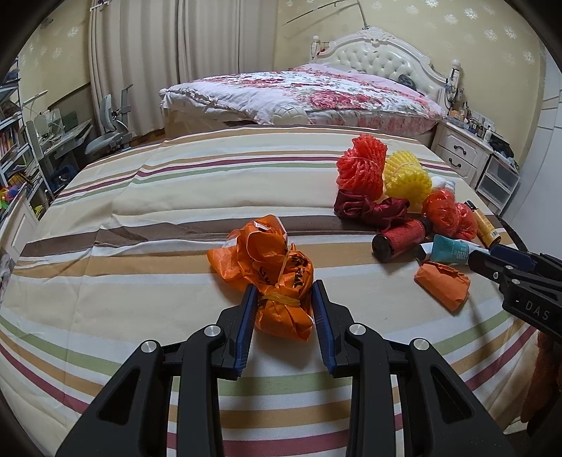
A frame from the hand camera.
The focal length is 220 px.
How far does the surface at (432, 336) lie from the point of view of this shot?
11.8 centimetres or so.

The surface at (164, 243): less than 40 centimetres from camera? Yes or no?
yes

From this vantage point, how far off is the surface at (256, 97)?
It's roughly 55.8 centimetres from the lens.

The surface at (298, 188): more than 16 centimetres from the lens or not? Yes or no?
yes

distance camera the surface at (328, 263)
Close to 16.5 centimetres.

